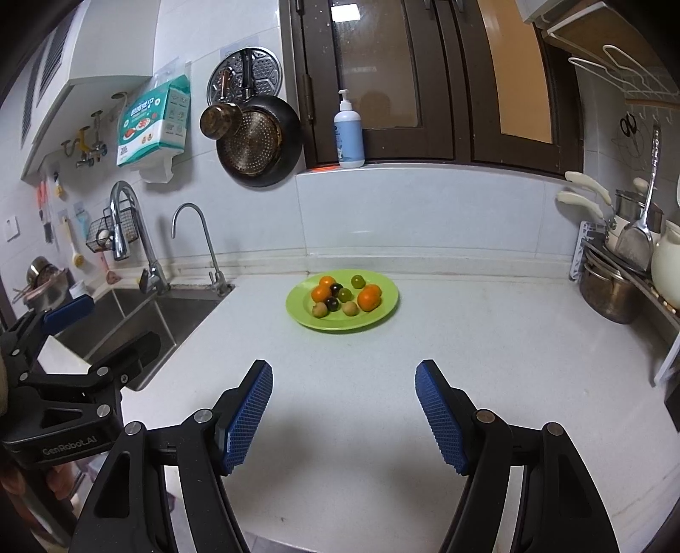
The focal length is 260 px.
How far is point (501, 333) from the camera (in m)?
0.387
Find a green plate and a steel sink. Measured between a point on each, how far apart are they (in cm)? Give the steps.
Green plate: at (382, 312), depth ≈ 44.8 cm
Steel sink: at (140, 314), depth ≈ 58.7 cm
Gap in the image plane ≈ 65.2 cm
Depth gap = 58.7 - 44.8 = 13.9 cm
Total distance = sqrt(gap in the image plane^2 + depth gap^2) = sqrt(65.2^2 + 13.9^2) = 66.7 cm
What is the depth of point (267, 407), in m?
0.313
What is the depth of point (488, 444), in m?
0.060
